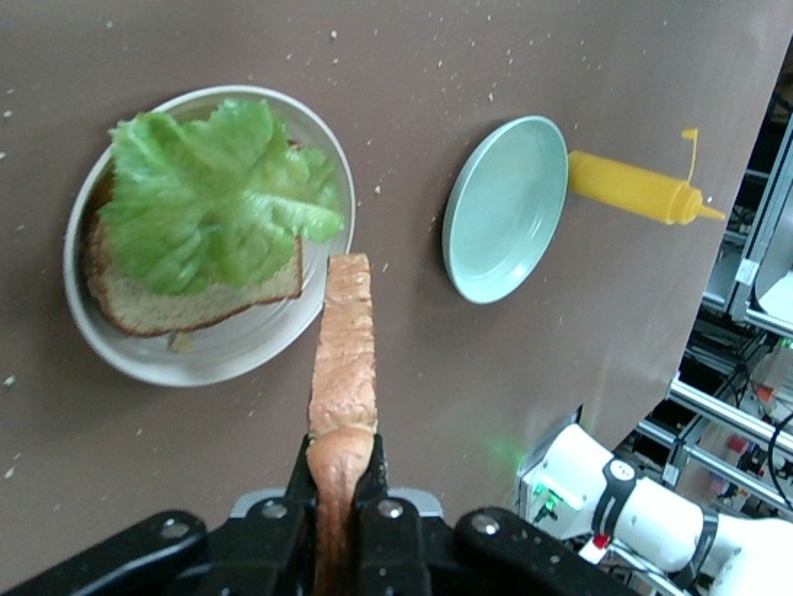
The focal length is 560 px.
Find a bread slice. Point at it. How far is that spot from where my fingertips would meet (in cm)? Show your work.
Where the fingertips would meet: pixel (342, 466), depth ≈ 16.4 cm
Bread slice: pixel (342, 406), depth ≈ 14.3 cm
Ahead = object depth − fingertip depth = 14.3 − 16.4 = -2.1 cm
Right of the fingertips ≈ 0.1 cm
Down from the fingertips ≈ -2.3 cm
Total distance = √(ahead² + right² + down²) = √((-2.1)² + 0.1² + (-2.3)²) = 3.1 cm
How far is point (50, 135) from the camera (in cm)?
29.1
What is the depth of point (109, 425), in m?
0.374
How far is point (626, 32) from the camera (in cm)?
67.6
